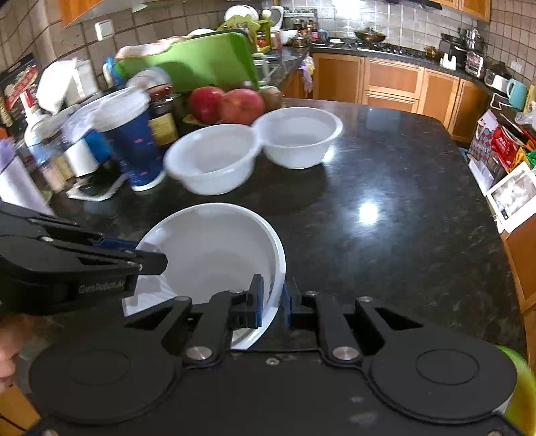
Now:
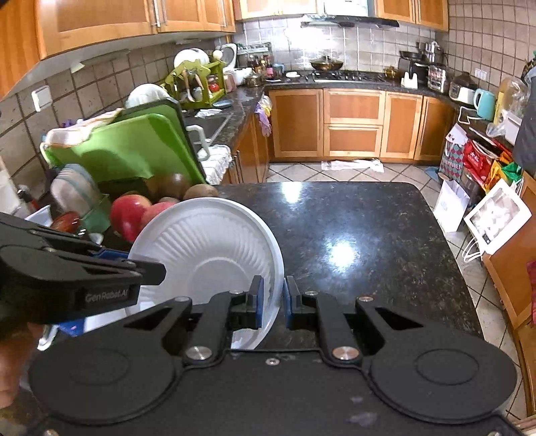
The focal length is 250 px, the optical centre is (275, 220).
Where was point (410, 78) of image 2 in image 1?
[449, 59]
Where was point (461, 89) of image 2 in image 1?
[496, 77]
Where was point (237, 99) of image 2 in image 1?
[282, 56]
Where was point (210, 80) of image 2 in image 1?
[258, 36]
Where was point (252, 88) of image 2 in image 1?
[297, 48]
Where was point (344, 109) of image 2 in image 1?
[383, 79]
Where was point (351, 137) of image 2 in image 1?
[388, 106]
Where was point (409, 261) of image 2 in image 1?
[430, 157]
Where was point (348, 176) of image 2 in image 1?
hidden
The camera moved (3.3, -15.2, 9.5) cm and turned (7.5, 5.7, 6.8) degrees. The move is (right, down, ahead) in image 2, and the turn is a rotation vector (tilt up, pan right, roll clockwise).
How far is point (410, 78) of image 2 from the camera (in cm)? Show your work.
In image 1: (449, 59)
Lens distortion: too large to triangulate
Depth by eye ≈ 199.3 cm
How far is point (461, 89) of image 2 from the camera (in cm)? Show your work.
In image 1: (496, 77)
Lens distortion: too large to triangulate
Depth by eye ≈ 144.1 cm
